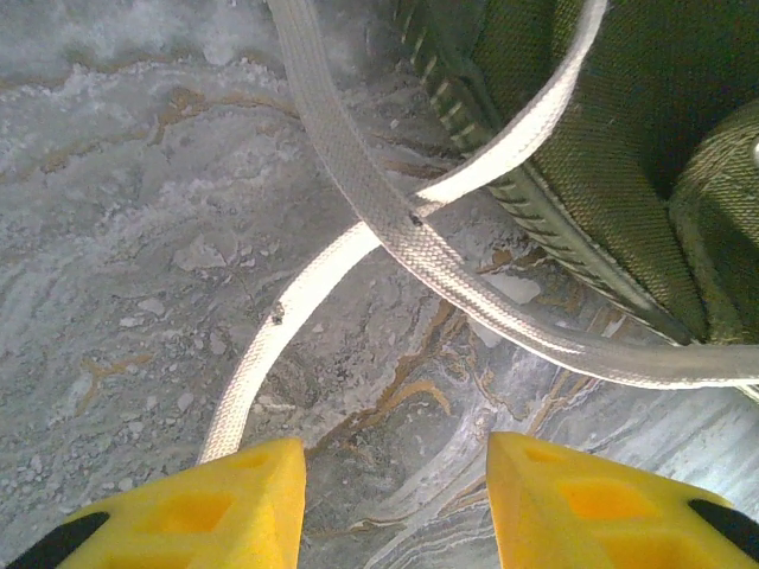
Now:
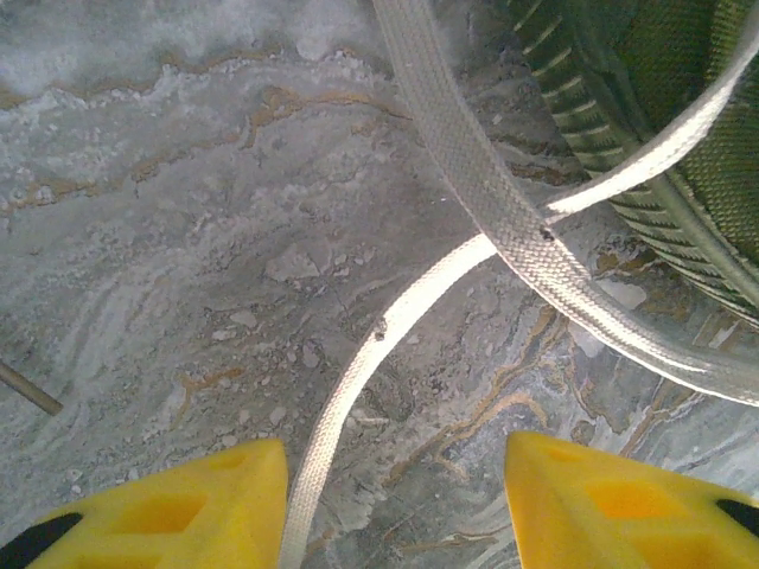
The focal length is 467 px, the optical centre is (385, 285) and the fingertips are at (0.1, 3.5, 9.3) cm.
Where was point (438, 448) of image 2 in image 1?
[344, 434]
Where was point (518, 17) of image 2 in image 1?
[401, 31]
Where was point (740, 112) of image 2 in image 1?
[576, 113]
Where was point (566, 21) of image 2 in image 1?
[429, 32]
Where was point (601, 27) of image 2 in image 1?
[458, 38]
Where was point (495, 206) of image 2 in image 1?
[370, 195]
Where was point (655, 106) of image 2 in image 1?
[507, 106]
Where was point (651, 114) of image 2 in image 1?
[505, 114]
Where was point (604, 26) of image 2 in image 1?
[460, 37]
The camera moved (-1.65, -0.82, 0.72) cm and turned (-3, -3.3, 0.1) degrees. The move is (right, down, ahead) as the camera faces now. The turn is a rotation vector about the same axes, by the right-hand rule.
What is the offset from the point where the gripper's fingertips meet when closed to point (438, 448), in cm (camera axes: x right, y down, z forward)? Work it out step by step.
Match in image 1: (344, 434)
Lens distortion: small
With the camera's turn undone = (344, 434) rotated by (3, 3.3, -0.1) degrees = (372, 407)
Parallax in x = 372 - 438 = -66 px
Pixels from centre = 372 - 385 = -13 px
Depth = (focal length * move right - pixels from centre * move ahead) / parallax = (467 * (-1.65) - (-13) * 0.72) / (-66) = (-770.55 - (-9.36)) / (-66) = -761.19 / (-66) = 11.5 cm
Right of the camera = (x - centre x) * depth / focal length = (438 - 385) * 11.5 / 467 = 1.3 cm
Down from the camera = (y - centre y) * depth / focal length = (448 - 285) * 11.5 / 467 = 4.0 cm
Offset = (right, down, depth) - fingertips = (1.3, 4.0, 11.5) - (0.1, 3.5, 9.3) = (1.2, 0.5, 2.2) cm
Between the fingers? no
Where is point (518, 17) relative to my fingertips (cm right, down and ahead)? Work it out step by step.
Match in image 1: (401, 31)
Lens distortion: small
With the camera's turn undone = (401, 31) rotated by (3, 3.3, -0.1) degrees = (428, -3)
Parallax in x = 428 - 518 = -90 px
Pixels from centre = 428 - 385 = 43 px
Depth = (focal length * move right - pixels from centre * move ahead) / parallax = (467 * (-1.65) - 43 * 0.72) / (-90) = (-770.55 - 30.96) / (-90) = -801.51 / (-90) = 8.9 cm
Right of the camera = (x - centre x) * depth / focal length = (518 - 385) * 8.9 / 467 = 2.5 cm
Down from the camera = (y - centre y) * depth / focal length = (17 - 285) * 8.9 / 467 = -5.1 cm
Offset = (right, down, depth) - fingertips = (2.5, -5.1, 8.9) - (0.1, 3.5, 9.3) = (2.4, -8.6, -0.4) cm
Between the fingers? no
